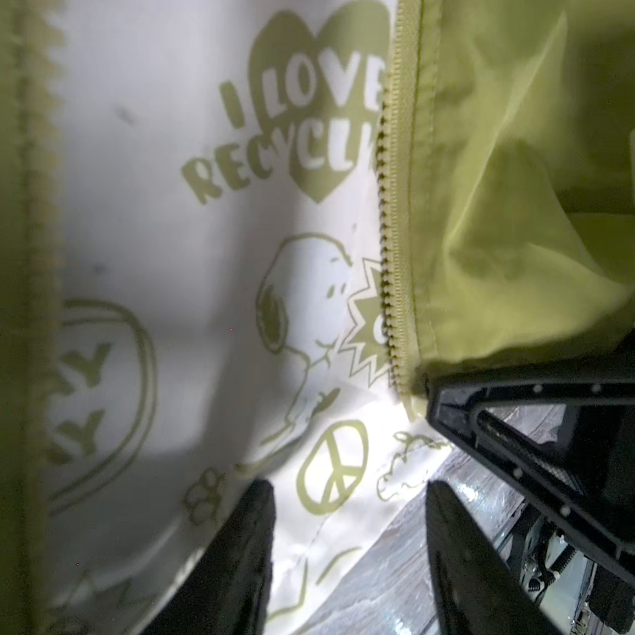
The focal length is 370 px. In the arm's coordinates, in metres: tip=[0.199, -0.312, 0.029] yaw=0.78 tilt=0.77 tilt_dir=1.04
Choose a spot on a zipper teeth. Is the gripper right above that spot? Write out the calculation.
Zipper teeth: pixel (387, 204)
Where the gripper would land: (304, 459)
Offset right in the image: about 0.031 m
Offset up in the image: about 0.067 m
Image right, in the arm's axes = (cos(yaw), sin(yaw)) = (cos(0.78), sin(0.78)) = (0.711, 0.703)
Image up, in the arm's axes = (-sin(yaw), cos(yaw)) = (-0.703, 0.711)
Move = offset right * image right + offset up * image up = 0.031 * (0.711, 0.703) + 0.067 * (-0.703, 0.711) = (-0.025, 0.069) m
New position = tip + move = (0.199, -0.312) + (-0.025, 0.069) = (0.174, -0.243) m
Distance to move = sqrt((-0.025)^2 + 0.069^2) = 0.073 m
Lined up (within 0.02 m)? 0.073 >= 0.02, so no
